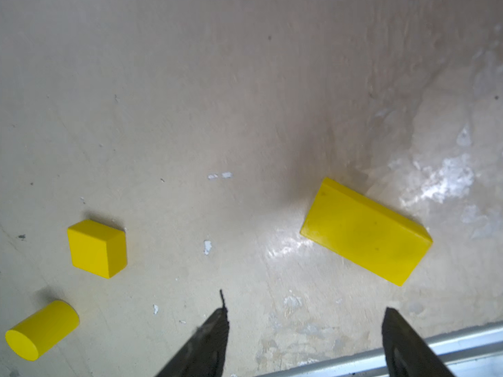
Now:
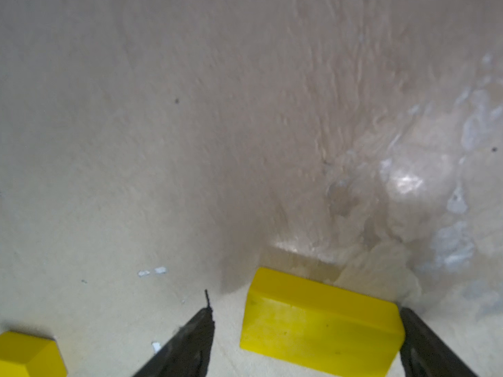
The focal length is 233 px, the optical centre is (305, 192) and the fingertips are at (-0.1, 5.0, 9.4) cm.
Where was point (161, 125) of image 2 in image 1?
[254, 55]
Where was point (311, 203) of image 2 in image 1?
[355, 128]
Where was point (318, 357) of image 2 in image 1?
[360, 251]
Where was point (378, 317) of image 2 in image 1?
[410, 225]
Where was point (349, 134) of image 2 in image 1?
[391, 75]
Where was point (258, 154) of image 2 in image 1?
[321, 85]
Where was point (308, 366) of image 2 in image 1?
[349, 258]
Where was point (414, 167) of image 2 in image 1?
[435, 106]
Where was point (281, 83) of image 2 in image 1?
[348, 31]
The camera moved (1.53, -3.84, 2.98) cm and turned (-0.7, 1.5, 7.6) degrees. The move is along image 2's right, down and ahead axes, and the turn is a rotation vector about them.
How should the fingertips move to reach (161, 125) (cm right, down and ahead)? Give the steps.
Match in image 1: (254, 55)
Lens distortion: small
Corrected for the turn = (254, 55) rotated by (0.7, -1.5, -7.6) degrees = (229, 59)
Disparity in x = 229 - 161 = 68 px
Pixels from centre = 229 - 305 = -76 px
Depth = (focal length * move right - pixels from centre * move ahead) / disparity = (233 * 1.53 - (-76) * 2.98) / 68 = (356.49 - (-226.48)) / 68 = 582.97 / 68 = 8.6 cm
Right of the camera: about -5.3 cm
Down from the camera: about -2.3 cm
Offset = (right, down, depth) - fingertips = (-5.3, -2.3, 8.6) - (-0.1, 5.0, 9.4) = (-5.2, -7.3, -0.8) cm
Would closing now pinch that exact spot? no
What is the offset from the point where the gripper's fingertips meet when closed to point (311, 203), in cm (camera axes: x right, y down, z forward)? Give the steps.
Match in image 1: (355, 128)
Lens distortion: small
Corrected for the turn = (355, 128) rotated by (0.7, -1.5, -7.6) degrees = (340, 120)
Disparity in y = 120 - 203 = -83 px
Pixels from centre = 120 - 192 = -72 px
Depth = (focal length * move down - pixels from centre * move ahead) / disparity = (233 * (-3.84) - (-72) * 2.98) / (-83) = (-894.72 - (-214.56)) / (-83) = -680.16 / (-83) = 8.2 cm
Right of the camera = (x - centre x) * depth / focal length = (311 - 305) * 8.2 / 233 = 0.2 cm
Down from the camera = (y - centre y) * depth / focal length = (203 - 192) * 8.2 / 233 = 0.4 cm
Offset = (right, down, depth) - fingertips = (0.2, 0.4, 8.2) - (-0.1, 5.0, 9.4) = (0.3, -4.6, -1.2) cm
Would closing now pinch that exact spot? no
